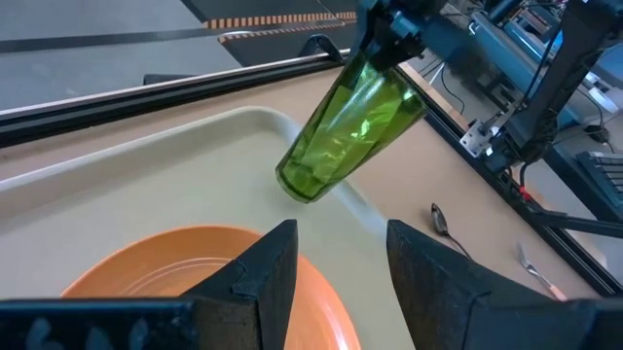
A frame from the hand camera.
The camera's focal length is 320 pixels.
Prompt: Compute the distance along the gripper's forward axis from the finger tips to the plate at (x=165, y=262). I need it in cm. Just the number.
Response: 13.3

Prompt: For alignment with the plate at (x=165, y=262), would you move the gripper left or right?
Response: left

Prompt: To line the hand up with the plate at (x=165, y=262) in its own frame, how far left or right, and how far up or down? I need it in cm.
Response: 13.9 to the left and 10.6 down

